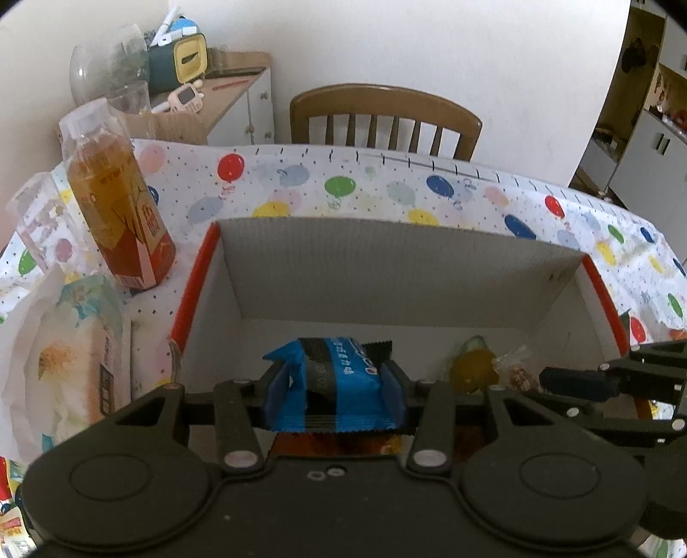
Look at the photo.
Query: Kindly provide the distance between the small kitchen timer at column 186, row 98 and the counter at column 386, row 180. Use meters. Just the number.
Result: 0.400
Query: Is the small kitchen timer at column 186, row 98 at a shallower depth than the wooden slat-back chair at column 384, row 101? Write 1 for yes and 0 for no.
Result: 1
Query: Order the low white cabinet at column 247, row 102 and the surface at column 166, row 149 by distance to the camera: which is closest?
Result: surface at column 166, row 149
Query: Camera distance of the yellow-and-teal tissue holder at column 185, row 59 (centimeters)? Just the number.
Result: 56.4
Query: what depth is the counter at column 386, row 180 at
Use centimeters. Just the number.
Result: 40.1
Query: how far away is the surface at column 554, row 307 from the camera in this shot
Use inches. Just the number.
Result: 9.1
